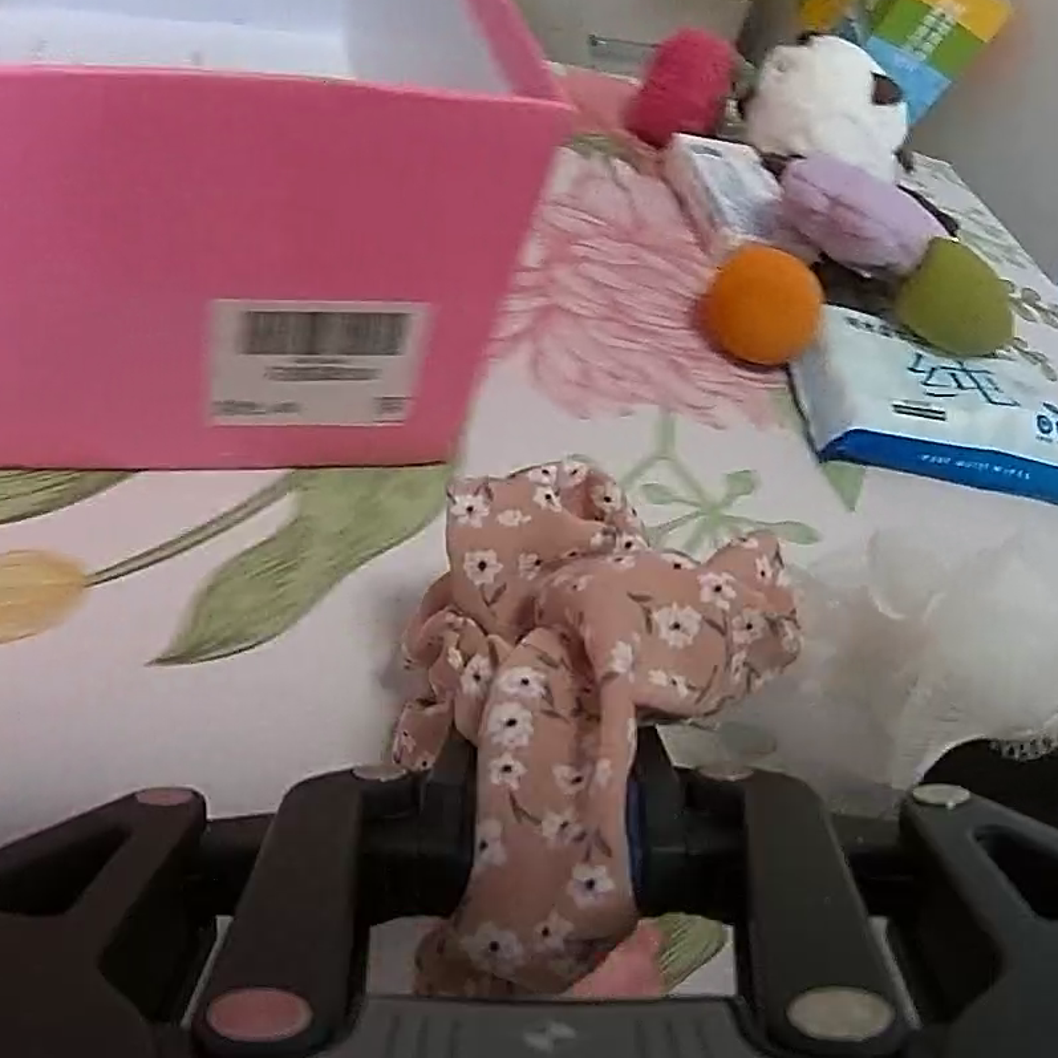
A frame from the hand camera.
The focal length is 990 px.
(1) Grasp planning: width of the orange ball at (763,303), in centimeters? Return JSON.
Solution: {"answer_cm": 3.9}
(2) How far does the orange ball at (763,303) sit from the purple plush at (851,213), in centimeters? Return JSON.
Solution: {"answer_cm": 5.3}
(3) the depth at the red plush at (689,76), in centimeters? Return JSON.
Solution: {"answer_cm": 41.7}
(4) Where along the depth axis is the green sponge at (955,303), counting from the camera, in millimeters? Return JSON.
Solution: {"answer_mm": 344}
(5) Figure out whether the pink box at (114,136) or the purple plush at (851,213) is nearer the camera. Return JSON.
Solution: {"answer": "pink box"}
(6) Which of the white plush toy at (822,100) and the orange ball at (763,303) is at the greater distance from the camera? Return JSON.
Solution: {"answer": "white plush toy"}
